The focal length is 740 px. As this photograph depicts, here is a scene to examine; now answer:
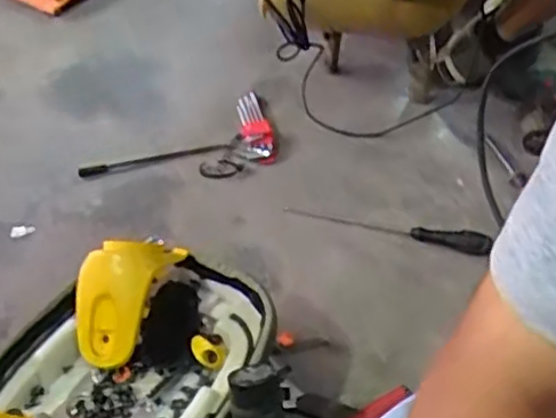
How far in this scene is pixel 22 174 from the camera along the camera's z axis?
1211 millimetres

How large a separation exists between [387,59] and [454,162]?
0.293m

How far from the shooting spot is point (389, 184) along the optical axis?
46.26 inches

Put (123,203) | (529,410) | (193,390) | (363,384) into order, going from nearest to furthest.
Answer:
(529,410) → (193,390) → (363,384) → (123,203)

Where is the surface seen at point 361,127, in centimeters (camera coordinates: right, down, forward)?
(15.2, -14.9, 136.5)

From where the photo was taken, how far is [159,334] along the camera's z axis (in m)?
0.866

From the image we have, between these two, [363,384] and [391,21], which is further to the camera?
[391,21]

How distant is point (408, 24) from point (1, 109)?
678 mm

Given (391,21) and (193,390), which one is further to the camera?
(391,21)

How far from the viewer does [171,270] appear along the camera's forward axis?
921 millimetres

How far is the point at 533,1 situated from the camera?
1202 millimetres

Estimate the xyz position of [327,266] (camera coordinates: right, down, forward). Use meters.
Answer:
(0.070, 0.083, 1.060)

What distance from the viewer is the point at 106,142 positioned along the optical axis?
1401 millimetres

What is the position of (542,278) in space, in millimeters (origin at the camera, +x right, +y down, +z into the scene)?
(104, 27, 294)

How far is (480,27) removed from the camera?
1235mm

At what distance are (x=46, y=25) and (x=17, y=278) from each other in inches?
24.72

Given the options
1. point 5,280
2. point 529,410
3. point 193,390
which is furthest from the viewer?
point 5,280

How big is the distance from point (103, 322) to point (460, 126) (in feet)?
2.400

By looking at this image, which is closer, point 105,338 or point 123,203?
point 105,338

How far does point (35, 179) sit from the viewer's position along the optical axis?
49.17 inches

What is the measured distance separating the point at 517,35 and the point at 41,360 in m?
0.923

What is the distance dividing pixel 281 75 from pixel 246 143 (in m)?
0.140

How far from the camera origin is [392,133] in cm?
127.9
